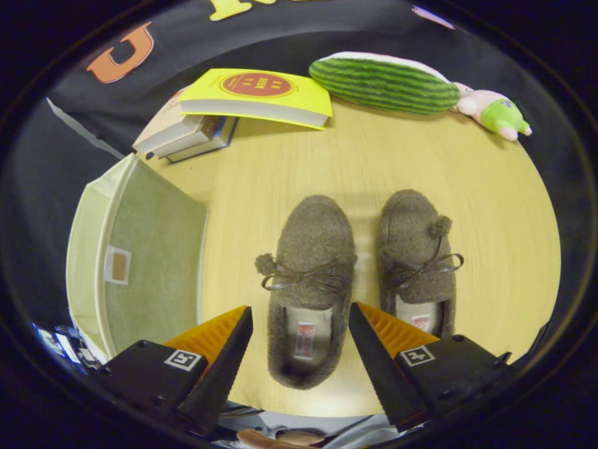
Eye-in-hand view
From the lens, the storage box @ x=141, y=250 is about 171 millimeters away.
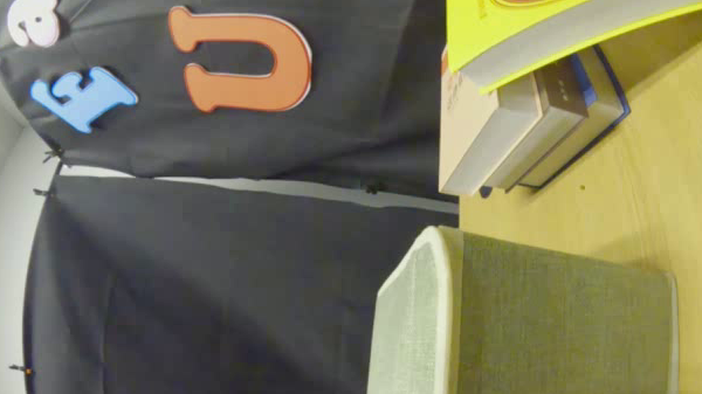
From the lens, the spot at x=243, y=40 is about 651 millimeters away.
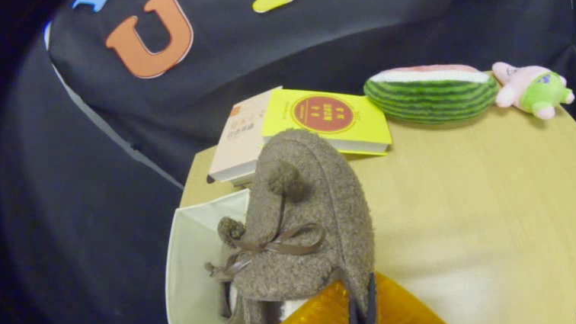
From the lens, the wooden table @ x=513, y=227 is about 257 millimeters away.
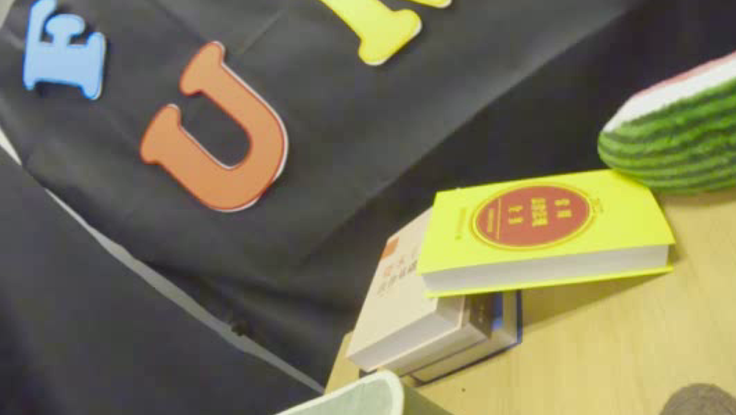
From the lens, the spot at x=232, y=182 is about 862 millimeters away.
